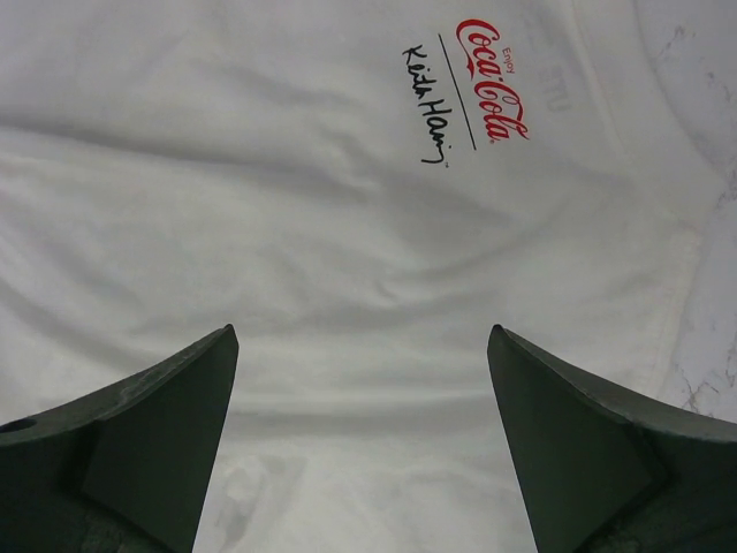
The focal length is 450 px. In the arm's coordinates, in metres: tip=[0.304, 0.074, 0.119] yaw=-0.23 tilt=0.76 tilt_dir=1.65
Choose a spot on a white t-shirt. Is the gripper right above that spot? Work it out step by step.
White t-shirt: pixel (362, 183)
Spot straight below the gripper: (415, 286)
Gap right in the picture ≈ -0.030 m
Gap up in the picture ≈ 0.058 m
Picture right, in the arm's axes = (cos(yaw), sin(yaw)) = (cos(-0.23), sin(-0.23)) = (0.974, -0.228)
Picture up, in the arm's axes = (-sin(yaw), cos(yaw)) = (0.228, 0.974)
Move = gap right × picture right + gap up × picture up = -0.030 × (0.974, -0.228) + 0.058 × (0.228, 0.974) = (-0.016, 0.063) m
Target = tip + move = (0.304, 0.074) + (-0.016, 0.063) = (0.288, 0.137) m
Distance to move = √((-0.016)² + 0.063²) = 0.065 m
Lined up (within 0.02 m)? 0.065 ≥ 0.02, so no
